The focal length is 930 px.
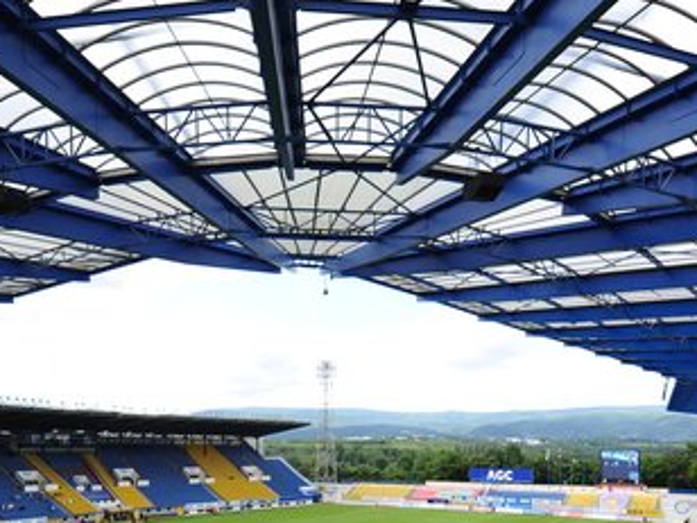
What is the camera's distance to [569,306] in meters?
36.7

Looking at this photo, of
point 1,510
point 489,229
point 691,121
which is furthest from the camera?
point 1,510

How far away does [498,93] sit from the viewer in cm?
1447

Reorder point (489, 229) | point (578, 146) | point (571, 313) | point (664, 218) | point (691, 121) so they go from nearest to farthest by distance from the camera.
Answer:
point (691, 121) → point (578, 146) → point (664, 218) → point (489, 229) → point (571, 313)

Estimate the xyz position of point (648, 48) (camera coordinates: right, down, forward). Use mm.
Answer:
(4218, -2996, 13358)

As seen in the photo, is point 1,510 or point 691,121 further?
point 1,510

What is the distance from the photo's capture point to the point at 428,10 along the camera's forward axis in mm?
12929

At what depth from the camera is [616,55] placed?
15.1 meters

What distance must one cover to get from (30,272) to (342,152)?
13787mm

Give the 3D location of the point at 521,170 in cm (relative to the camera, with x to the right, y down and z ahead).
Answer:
(381, -200, 2079)

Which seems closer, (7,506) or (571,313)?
(571,313)

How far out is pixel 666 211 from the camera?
73.8 feet

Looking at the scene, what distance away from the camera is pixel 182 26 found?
14.8 meters

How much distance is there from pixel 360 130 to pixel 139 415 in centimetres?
5621

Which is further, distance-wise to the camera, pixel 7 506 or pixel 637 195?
pixel 7 506

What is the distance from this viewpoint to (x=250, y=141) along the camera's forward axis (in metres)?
18.3

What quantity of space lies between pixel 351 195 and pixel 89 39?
12109 mm

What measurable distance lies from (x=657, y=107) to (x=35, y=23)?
403 inches

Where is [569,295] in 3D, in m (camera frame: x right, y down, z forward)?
(7.70, 1.19, 32.91)

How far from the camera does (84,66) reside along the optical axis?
15.6m

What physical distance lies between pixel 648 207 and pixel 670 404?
46.7 meters

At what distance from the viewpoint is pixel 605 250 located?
25.0 meters

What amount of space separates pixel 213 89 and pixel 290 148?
6.99ft
